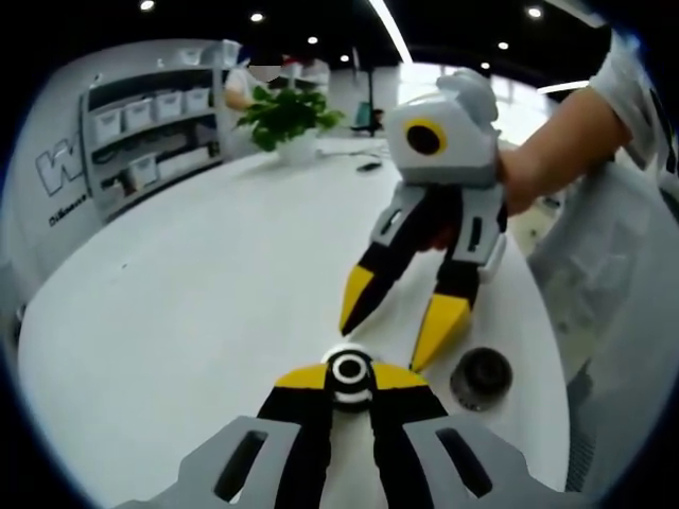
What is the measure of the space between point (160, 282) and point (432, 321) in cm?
29.9

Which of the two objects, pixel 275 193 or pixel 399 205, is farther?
pixel 275 193

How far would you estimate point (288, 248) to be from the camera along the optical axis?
0.870 ft

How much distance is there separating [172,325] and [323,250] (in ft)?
0.603

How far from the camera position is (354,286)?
15.1 centimetres

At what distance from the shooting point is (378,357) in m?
0.128

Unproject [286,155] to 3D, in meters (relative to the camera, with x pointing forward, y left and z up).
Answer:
(0.705, 0.208, 0.364)

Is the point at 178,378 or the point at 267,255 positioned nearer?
the point at 178,378

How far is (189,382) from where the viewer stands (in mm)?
118

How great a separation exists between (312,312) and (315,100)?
720 mm

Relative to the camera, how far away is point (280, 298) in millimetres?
195

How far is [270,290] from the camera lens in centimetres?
20.5

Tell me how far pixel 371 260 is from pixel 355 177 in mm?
430

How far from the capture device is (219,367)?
13.3 cm

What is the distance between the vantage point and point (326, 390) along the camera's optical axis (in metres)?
0.087

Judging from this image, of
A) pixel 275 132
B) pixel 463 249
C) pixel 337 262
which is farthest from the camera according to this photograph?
pixel 275 132

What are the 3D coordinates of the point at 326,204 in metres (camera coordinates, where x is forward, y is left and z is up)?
(0.380, 0.036, 0.097)

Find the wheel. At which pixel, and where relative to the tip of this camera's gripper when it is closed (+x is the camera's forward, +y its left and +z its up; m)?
(348, 373), offset (0.001, 0.003, -0.006)
